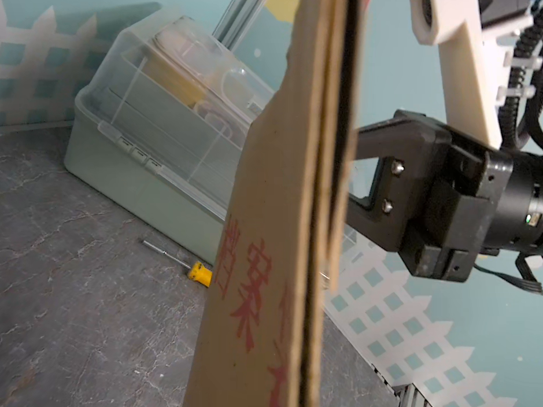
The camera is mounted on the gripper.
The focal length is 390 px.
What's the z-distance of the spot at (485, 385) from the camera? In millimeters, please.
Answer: ~696mm
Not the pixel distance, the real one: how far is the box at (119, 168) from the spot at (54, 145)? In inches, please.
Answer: ~4.7in
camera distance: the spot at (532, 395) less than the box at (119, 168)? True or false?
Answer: False
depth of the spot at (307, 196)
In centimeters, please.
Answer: ~7.7cm
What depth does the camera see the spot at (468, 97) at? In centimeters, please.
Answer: ~20.1cm
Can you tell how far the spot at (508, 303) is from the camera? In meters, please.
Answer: ~0.648m
